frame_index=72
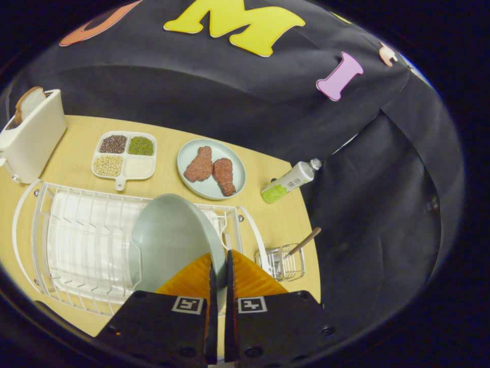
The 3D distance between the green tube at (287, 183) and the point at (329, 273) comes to 86.9 cm.
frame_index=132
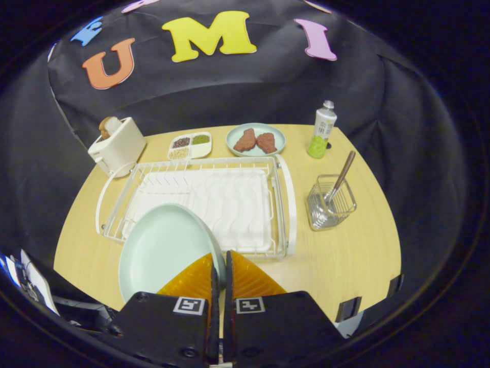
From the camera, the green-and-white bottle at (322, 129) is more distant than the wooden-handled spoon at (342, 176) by 12.0 cm.
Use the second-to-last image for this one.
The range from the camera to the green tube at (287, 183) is 45.0 cm.
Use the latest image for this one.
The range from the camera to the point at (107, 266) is 24.2 cm.
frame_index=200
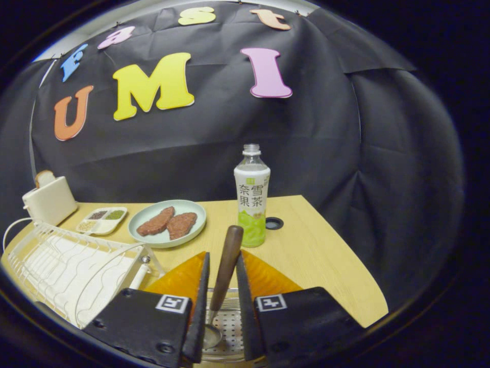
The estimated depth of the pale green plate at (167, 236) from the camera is 32.7 cm.
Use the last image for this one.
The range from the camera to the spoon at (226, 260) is 12.5 cm.
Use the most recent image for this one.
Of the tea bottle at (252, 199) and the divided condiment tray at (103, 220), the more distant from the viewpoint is the divided condiment tray.
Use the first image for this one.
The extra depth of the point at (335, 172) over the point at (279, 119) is 25.7 cm.
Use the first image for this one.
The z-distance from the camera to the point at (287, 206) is 59.0 cm.
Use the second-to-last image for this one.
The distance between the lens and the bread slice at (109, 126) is 37.9 cm.
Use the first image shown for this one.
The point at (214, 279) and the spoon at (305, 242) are 30.6 cm apart.
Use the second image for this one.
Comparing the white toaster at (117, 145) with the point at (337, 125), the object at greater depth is the point at (337, 125).
